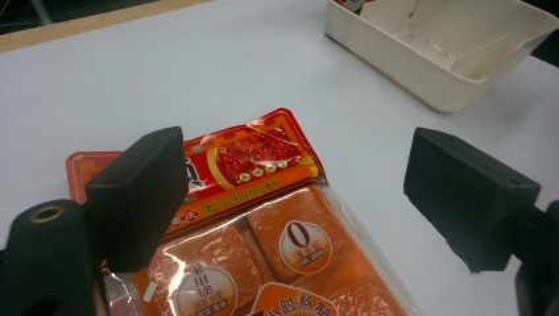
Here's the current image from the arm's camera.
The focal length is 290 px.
the packets near 264,217 camera range: 20.0 cm.
measured distance the packets near 264,217 to the spot at pixel 327,286: 6.0 cm.
depth reading for the spot at pixel 40,92: 27.4 cm.
distance from camera to the spot at pixel 327,286: 17.6 cm.
lens-to-spot at pixel 48,63 distance: 30.2 cm.
farther one between the spot at pixel 58,161 and the spot at pixel 92,57: The spot at pixel 92,57.
